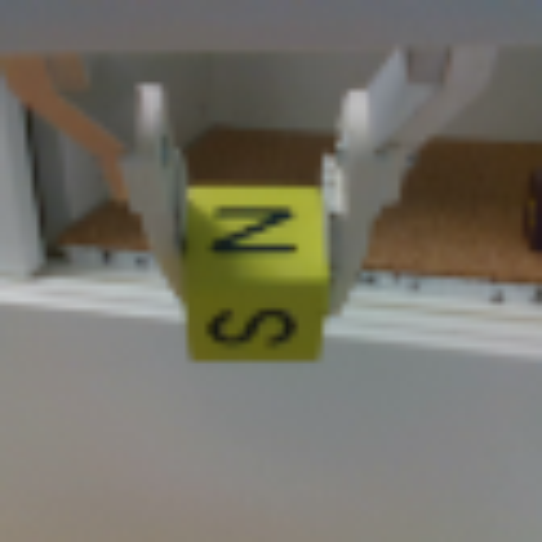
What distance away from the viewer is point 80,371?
1.057 feet

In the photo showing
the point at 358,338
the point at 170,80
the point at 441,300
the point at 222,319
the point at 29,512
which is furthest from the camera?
the point at 170,80

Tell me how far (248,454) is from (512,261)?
0.158 metres

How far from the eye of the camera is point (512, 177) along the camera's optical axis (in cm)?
45.4

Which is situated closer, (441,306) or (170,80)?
(441,306)

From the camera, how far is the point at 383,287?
1.071ft

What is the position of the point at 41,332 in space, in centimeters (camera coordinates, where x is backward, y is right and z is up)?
(-31.8, -11.0, -2.8)

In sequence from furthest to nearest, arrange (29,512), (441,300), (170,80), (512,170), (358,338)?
(170,80) > (512,170) > (29,512) > (441,300) > (358,338)

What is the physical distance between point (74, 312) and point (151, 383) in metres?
0.048

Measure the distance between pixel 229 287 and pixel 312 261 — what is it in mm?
23

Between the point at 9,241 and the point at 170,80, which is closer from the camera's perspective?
the point at 9,241

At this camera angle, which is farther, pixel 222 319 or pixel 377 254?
pixel 377 254

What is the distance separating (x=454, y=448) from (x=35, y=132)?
0.258 m

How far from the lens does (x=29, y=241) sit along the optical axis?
1.078 ft

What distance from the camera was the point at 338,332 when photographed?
294 millimetres

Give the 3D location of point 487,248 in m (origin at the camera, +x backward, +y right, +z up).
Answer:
(-0.345, 0.106, 0.012)

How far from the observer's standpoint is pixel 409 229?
14.53 inches

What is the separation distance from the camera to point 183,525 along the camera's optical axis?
348 mm

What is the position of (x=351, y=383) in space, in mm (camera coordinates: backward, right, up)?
(-299, 33, -49)

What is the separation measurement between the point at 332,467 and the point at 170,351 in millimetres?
93

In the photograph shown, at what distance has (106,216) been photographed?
384 mm

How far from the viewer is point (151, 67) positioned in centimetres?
50.3

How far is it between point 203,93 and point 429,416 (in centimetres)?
39.7
